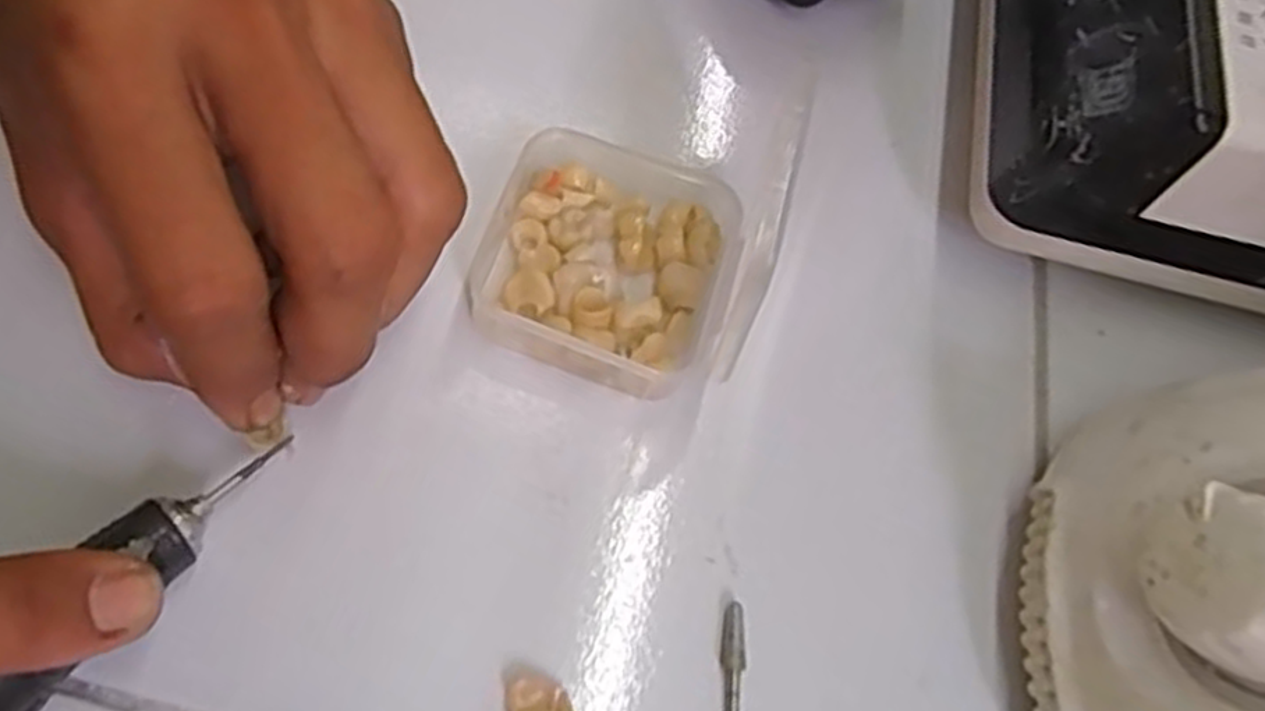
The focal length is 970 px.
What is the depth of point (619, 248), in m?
0.221
